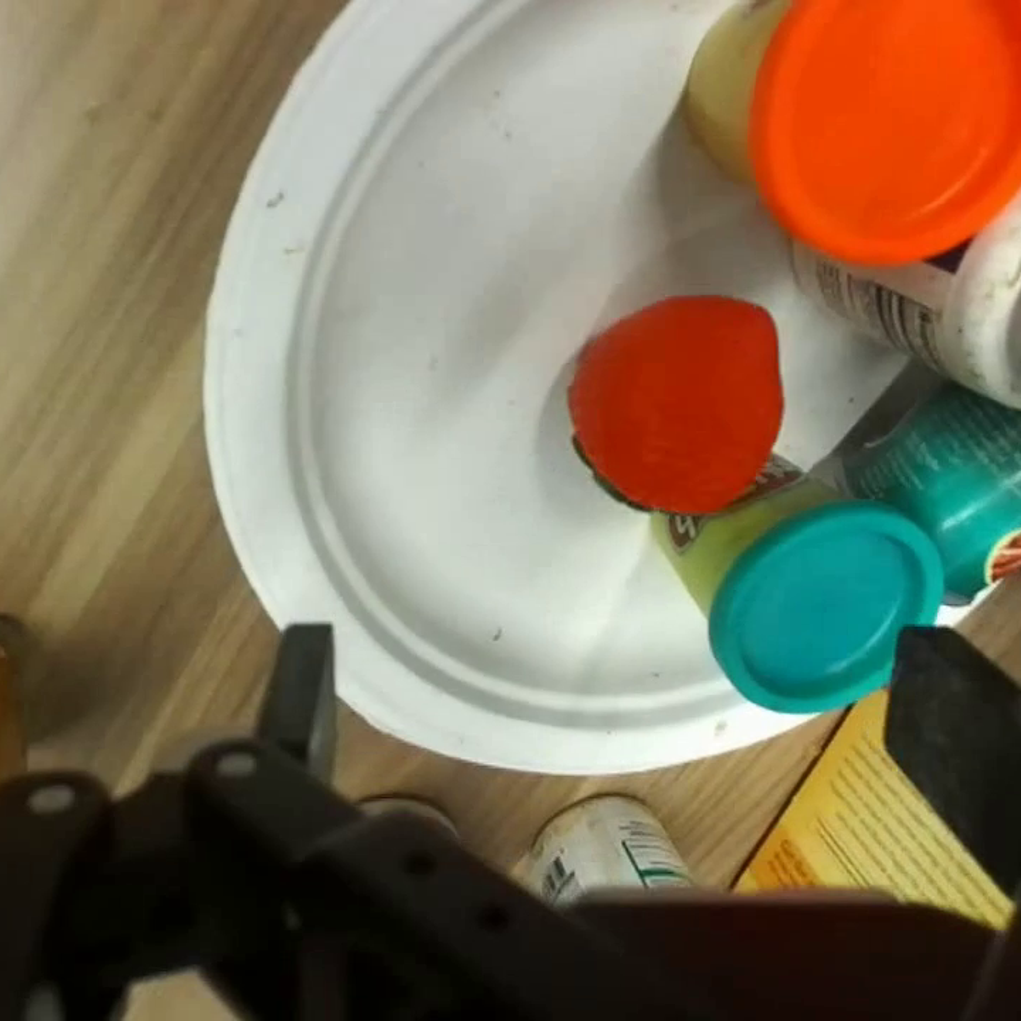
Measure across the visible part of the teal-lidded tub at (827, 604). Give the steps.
Actual size ≈ 4.7 cm
Edges: (708, 631), (916, 527)
Size in pixels = √((916 - 708)² + (631 - 527)²) = 233 px
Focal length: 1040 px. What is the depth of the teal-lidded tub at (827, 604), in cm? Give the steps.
Depth = focal length × actual size / size in pixels = 1040 × 4.7 / 233 = 21.0 cm
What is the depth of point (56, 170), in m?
0.199
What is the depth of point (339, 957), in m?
0.094
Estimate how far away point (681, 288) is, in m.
0.234
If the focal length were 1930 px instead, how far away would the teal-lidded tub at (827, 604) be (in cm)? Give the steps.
Depth = focal length × actual size / size in pixels = 1930 × 4.7 / 233 = 38.9 cm
